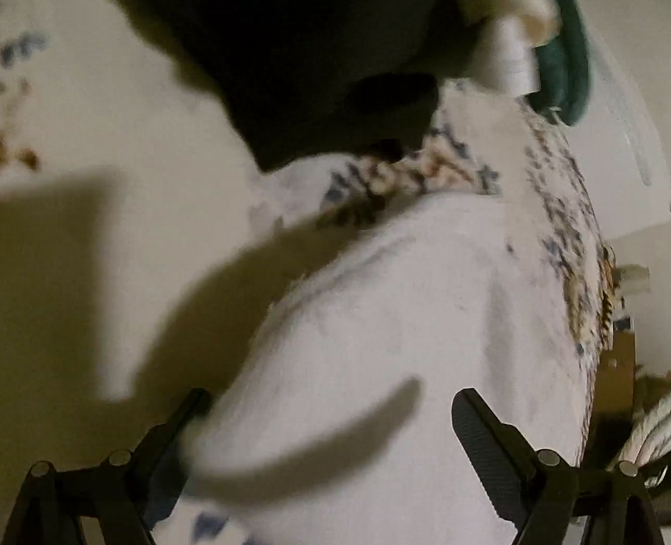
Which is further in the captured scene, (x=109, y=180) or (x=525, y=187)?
(x=525, y=187)

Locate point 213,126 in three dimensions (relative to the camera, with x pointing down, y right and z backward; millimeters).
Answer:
(-61, -50, -115)

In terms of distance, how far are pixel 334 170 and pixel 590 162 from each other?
136.9 cm

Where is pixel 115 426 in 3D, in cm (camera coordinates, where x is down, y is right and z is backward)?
(4.8, -7.2, -7.6)

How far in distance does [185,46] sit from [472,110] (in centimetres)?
28.0

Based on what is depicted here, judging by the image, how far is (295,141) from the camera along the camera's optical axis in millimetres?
130

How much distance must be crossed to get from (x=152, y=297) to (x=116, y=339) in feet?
0.062

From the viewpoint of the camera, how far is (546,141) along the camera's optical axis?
571mm

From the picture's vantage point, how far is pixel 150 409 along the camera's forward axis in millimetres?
85

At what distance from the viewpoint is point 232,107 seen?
0.402ft

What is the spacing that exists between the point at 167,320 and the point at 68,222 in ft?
0.165

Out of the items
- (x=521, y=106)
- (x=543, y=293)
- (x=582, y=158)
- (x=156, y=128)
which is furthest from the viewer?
(x=582, y=158)

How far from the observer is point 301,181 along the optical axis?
138 mm

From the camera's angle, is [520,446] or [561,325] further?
[561,325]

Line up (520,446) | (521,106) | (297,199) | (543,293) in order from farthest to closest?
1. (521,106)
2. (543,293)
3. (297,199)
4. (520,446)

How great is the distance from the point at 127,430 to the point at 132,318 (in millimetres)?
38

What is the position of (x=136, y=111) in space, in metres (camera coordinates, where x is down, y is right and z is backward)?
(-0.065, -0.076, -0.095)

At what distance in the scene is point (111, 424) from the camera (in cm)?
7.6

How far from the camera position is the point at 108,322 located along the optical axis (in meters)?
0.083

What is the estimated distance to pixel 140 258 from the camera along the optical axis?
0.303ft

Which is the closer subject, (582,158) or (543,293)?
(543,293)

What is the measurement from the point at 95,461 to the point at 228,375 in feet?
0.197

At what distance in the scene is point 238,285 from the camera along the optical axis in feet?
0.371
